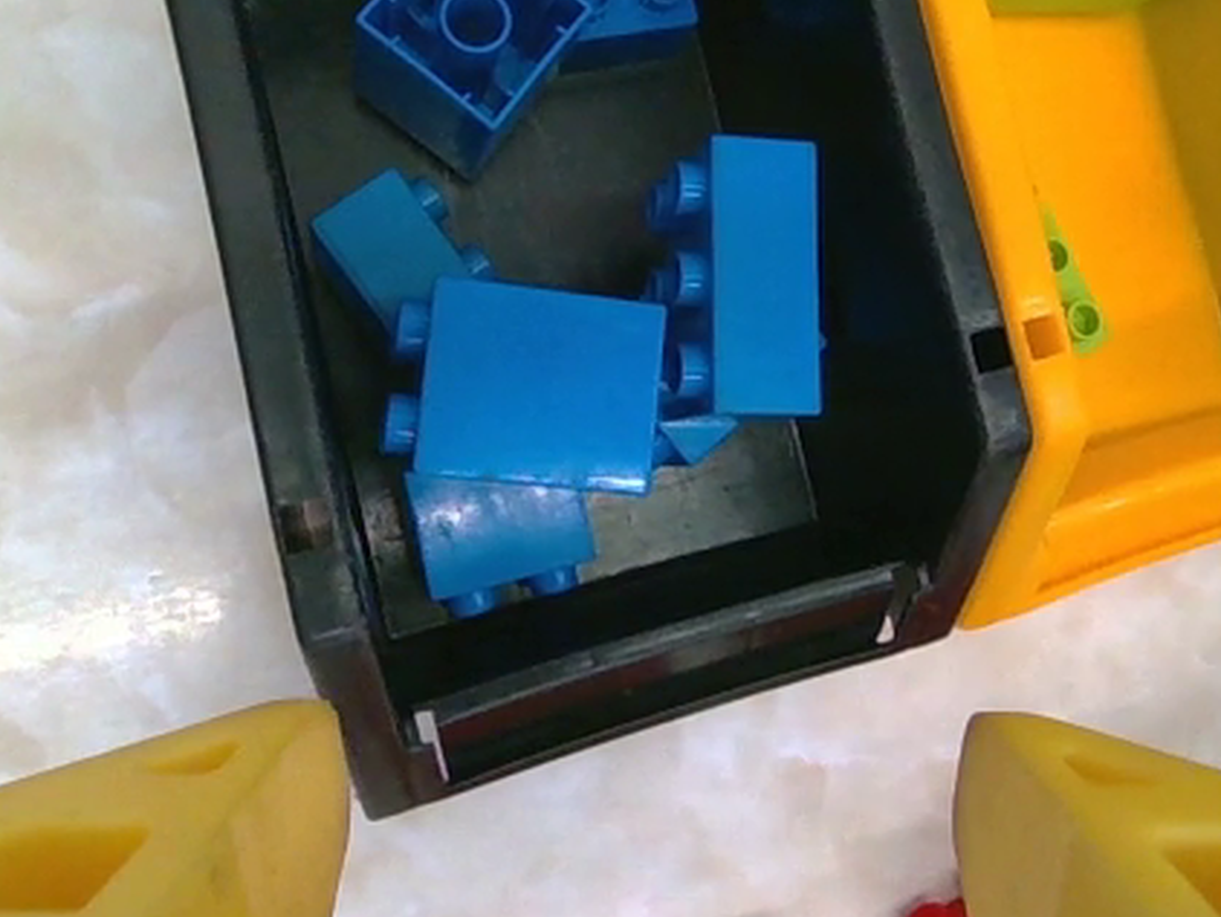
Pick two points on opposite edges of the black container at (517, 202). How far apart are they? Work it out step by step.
Real span ≈ 11.8 cm
Endpoints: (225, 265), (944, 112)
Span in the image = √((944 - 225)² + (265 - 112)²) = 735 px
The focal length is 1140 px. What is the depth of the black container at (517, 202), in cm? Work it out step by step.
Depth = focal length × real span / span in the image = 1140 × 11.8 / 735 = 18.3 cm
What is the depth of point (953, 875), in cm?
26.1
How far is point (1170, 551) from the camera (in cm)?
24.3
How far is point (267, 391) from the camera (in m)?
0.16
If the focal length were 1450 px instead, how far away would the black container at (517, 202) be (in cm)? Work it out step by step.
Depth = focal length × real span / span in the image = 1450 × 11.8 / 735 = 23.3 cm
